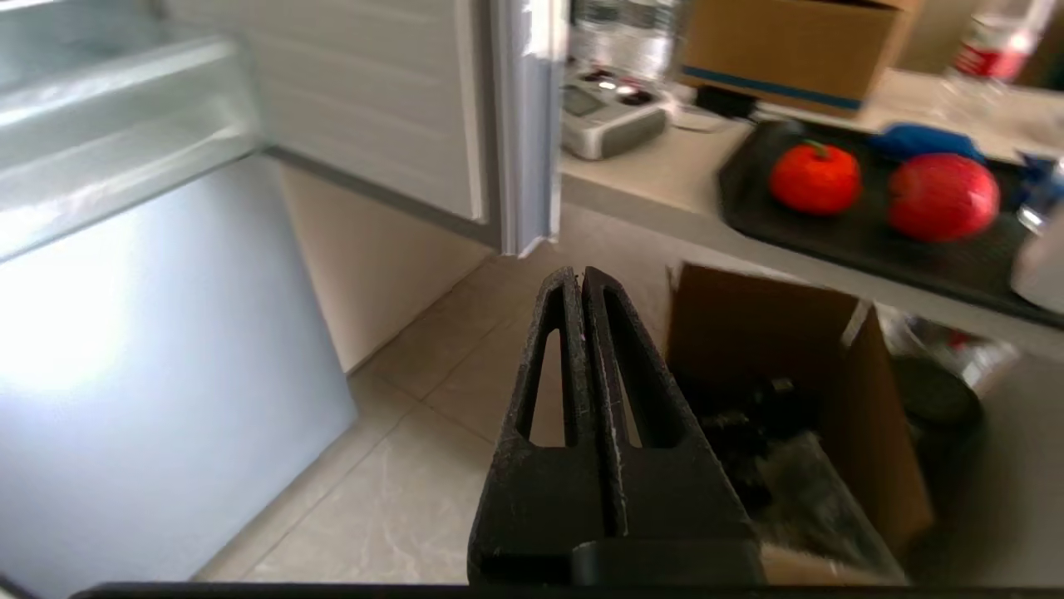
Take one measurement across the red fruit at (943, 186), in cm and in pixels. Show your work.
Real span ~ 8.3 cm
Edge pixels: (943, 154), (943, 241)
Apparent span = 241 - 154 = 87 px
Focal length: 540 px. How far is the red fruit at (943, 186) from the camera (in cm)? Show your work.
Distance = focal length * real span / apparent span = 540 * 8.3 / 87 = 51.5 cm
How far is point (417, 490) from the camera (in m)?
1.254
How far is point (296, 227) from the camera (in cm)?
105.9
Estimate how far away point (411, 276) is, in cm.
147.8
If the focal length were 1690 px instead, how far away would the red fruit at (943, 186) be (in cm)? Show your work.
Distance = focal length * real span / apparent span = 1690 * 8.3 / 87 = 161.2 cm
